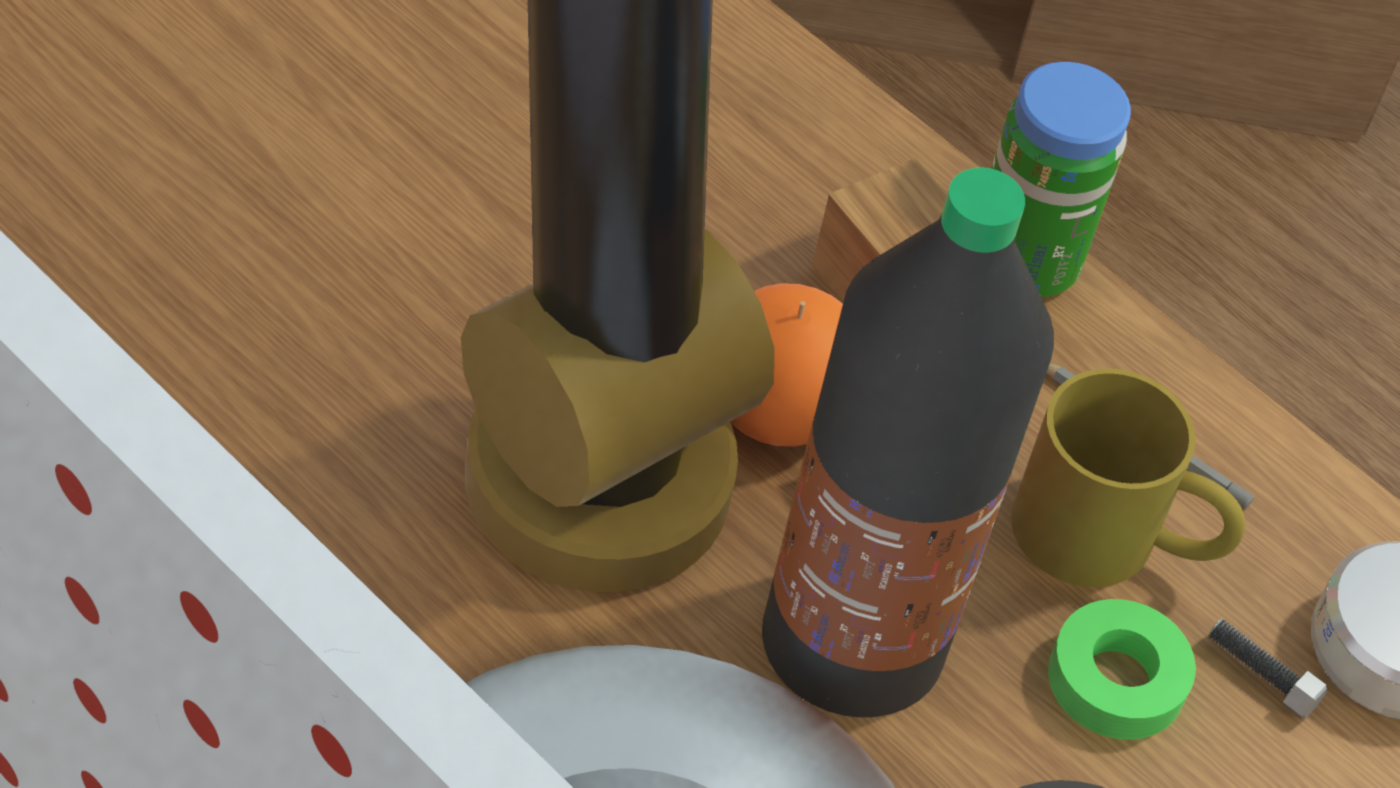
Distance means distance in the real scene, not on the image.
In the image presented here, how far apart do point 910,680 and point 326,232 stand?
39.0 centimetres

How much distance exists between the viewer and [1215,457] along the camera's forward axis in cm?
145.2

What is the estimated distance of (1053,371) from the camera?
1.47m

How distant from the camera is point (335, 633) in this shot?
2.082 feet

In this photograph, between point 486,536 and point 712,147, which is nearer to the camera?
point 486,536

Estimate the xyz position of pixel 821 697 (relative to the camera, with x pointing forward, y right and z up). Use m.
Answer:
(1.324, 0.056, -0.139)

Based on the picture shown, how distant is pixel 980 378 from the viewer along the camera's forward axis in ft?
3.76

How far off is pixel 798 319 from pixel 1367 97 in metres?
1.36

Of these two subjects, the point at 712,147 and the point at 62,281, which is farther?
the point at 712,147

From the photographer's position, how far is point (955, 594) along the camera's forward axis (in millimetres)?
1271

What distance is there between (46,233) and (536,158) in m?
0.35

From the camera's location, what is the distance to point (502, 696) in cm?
129.4

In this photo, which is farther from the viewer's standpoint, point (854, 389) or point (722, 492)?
point (722, 492)

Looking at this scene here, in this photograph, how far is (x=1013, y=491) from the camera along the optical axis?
4.669ft

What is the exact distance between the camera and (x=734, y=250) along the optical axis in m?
1.50

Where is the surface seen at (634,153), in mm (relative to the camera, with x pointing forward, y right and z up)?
(1184, -27, 99)

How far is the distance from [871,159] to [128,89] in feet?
1.30
